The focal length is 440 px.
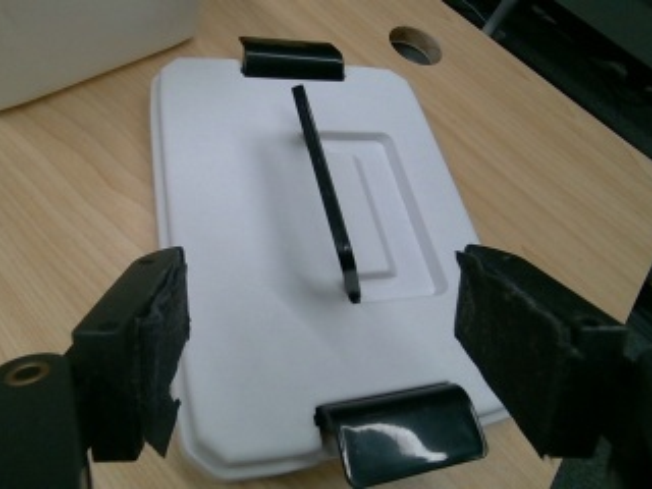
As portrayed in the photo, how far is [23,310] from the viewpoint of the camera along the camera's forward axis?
19.3cm

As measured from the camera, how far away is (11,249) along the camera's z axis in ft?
0.668

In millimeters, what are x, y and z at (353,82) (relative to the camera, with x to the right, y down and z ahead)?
(18, -108, 299)

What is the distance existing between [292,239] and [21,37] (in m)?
0.171

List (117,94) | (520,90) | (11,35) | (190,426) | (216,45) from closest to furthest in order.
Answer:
(190,426) < (11,35) < (117,94) < (216,45) < (520,90)

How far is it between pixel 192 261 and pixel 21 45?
14.5 cm

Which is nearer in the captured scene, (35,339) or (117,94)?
(35,339)

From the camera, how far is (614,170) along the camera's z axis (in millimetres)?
393

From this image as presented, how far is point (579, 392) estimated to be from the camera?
0.071m

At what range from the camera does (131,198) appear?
0.238 metres

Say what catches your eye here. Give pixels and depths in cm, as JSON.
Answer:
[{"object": "handle", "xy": [322, 184], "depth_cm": 20.7}]

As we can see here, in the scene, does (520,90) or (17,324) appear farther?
(520,90)

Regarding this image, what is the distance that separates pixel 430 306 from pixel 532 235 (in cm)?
13.4

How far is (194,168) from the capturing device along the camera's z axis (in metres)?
0.227

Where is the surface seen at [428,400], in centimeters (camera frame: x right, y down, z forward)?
(4.4, 6.8, 19.7)

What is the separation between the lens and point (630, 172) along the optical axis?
0.398m

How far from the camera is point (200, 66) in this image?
0.863 ft

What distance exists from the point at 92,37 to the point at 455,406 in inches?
10.67
